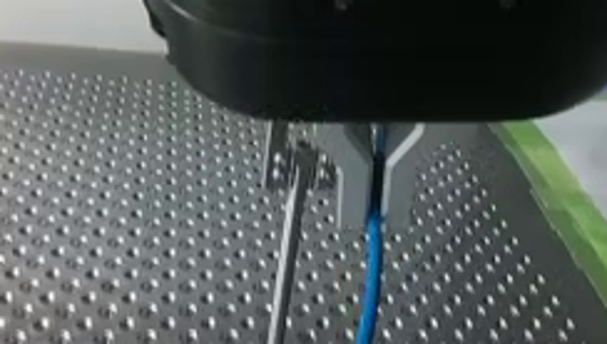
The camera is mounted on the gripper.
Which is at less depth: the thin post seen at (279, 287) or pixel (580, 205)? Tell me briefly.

The thin post seen at (279, 287) is closest.

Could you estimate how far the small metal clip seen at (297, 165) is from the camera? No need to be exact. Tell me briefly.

Depth: 12 inches.

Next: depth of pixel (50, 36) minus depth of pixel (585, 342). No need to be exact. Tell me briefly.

Approximately 28 inches.

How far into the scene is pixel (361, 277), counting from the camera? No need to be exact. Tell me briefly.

The camera is 17 inches from pixel (361, 277).

